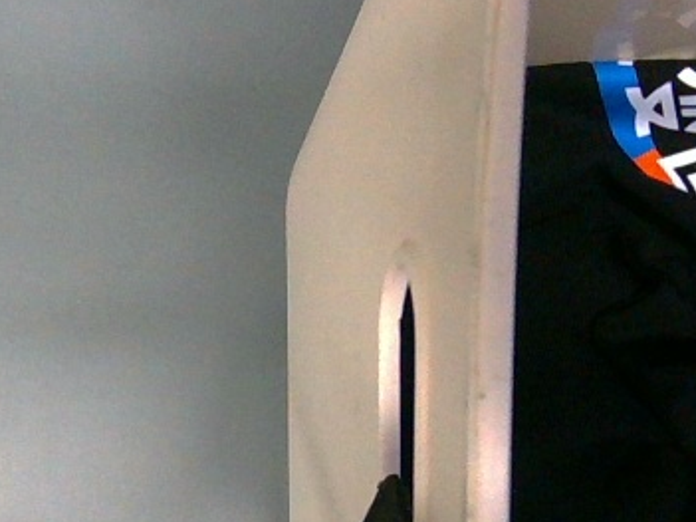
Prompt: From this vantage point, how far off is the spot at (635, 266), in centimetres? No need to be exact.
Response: 31 cm.

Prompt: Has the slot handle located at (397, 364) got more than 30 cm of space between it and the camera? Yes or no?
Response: No.

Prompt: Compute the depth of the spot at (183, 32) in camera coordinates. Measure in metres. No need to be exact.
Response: 0.34 m.

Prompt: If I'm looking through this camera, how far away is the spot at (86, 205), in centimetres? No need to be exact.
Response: 32 cm.

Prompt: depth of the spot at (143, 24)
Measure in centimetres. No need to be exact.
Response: 34 cm.

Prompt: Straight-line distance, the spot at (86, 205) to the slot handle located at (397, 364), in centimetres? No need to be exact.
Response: 24 cm.

